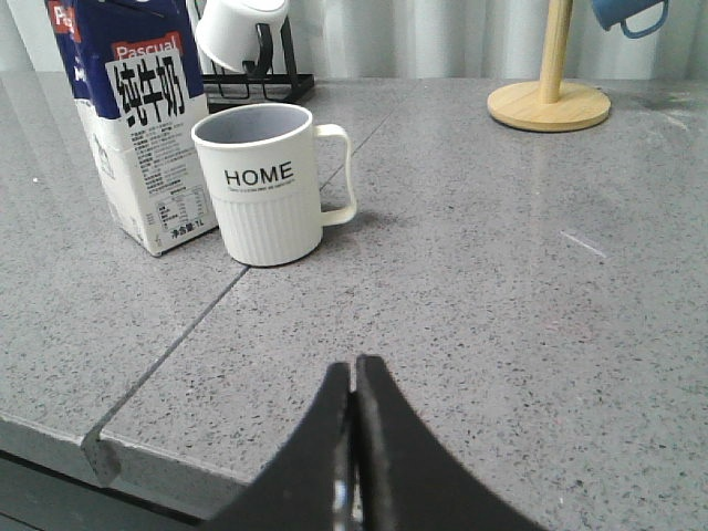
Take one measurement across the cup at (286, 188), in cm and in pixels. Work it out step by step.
True span ≈ 11.7 cm
Opposite edges: (260, 103), (306, 254)
Span in the image = √((306 - 260)² + (254 - 103)²) = 158 px
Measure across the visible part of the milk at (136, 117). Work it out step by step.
True span ≈ 9.1 cm
Opposite edges: (86, 133), (206, 96)
Span in the image = √((206 - 86)² + (133 - 96)²) = 126 px
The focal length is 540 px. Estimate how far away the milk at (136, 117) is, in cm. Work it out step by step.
Distance = focal length × true span / span in the image = 540 × 9.1 / 126 = 39.0 cm
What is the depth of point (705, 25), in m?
0.653
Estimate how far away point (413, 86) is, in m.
0.727
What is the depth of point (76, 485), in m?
0.289
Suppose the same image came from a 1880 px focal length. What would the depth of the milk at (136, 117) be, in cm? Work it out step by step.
Distance = focal length × true span / span in the image = 1880 × 9.1 / 126 = 135.8 cm
